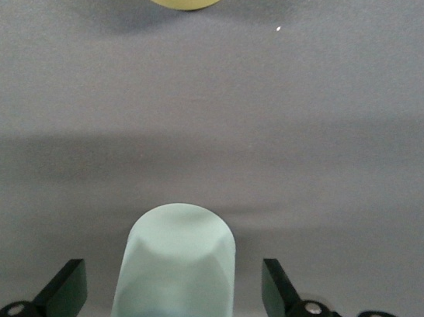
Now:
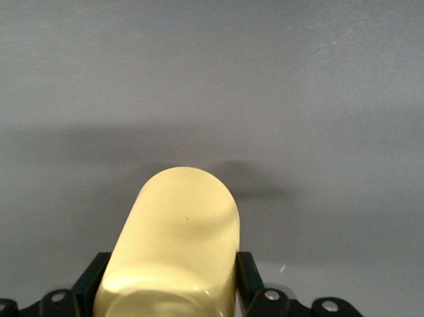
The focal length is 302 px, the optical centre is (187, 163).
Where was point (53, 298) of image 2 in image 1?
on the gripper
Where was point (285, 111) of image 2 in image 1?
out of view
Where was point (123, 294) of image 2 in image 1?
moved
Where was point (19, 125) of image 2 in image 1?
out of view
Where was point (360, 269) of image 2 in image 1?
[391, 24]
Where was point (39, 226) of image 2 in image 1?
out of view
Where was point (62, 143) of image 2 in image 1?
out of view
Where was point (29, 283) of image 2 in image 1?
out of view
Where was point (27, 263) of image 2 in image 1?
out of view
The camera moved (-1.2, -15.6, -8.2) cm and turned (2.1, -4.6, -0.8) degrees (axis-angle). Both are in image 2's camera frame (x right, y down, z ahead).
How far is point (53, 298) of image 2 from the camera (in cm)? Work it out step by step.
Same point in image 1: it moves with the camera, so can't triangulate
Depth by eye ≈ 11.0 cm
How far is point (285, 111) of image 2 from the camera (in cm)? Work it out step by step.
Same point in image 1: out of view, so can't triangulate
Depth by eye ≈ 21.2 cm
